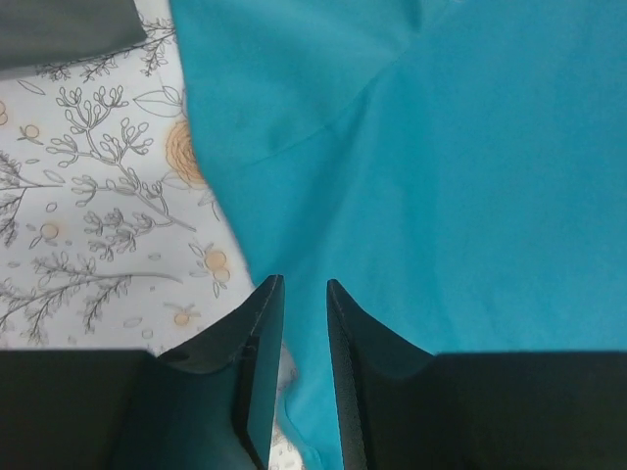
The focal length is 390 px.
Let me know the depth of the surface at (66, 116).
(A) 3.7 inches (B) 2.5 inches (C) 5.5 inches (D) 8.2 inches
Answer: D
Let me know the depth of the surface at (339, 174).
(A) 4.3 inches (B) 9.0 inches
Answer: B
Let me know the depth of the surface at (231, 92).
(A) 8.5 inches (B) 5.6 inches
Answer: A
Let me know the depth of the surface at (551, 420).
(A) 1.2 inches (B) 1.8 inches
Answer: A
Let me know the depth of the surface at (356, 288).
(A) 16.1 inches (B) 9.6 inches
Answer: B
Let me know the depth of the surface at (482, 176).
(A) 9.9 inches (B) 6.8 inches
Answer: A
